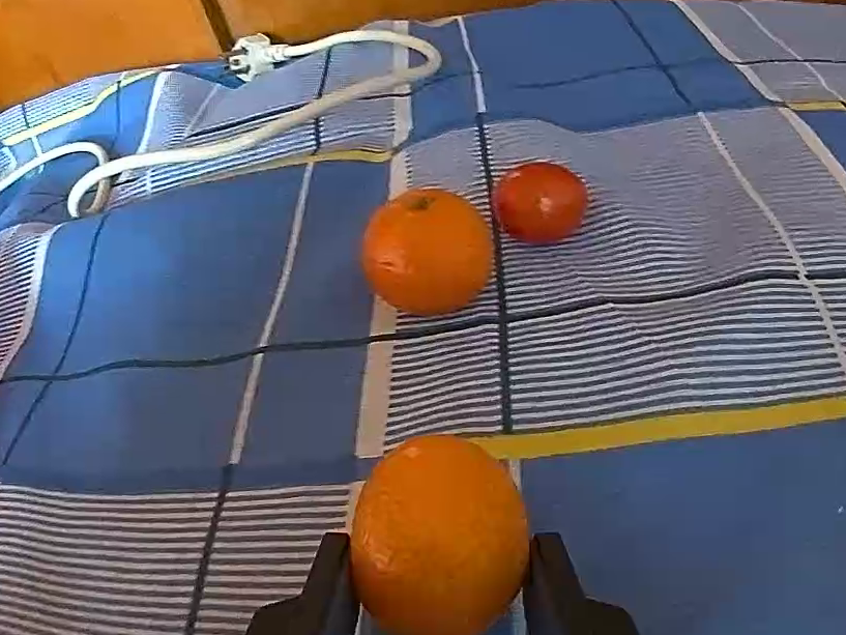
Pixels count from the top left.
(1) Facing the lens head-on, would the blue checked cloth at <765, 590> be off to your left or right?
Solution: left
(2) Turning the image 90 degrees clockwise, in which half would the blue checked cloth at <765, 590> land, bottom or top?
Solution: bottom
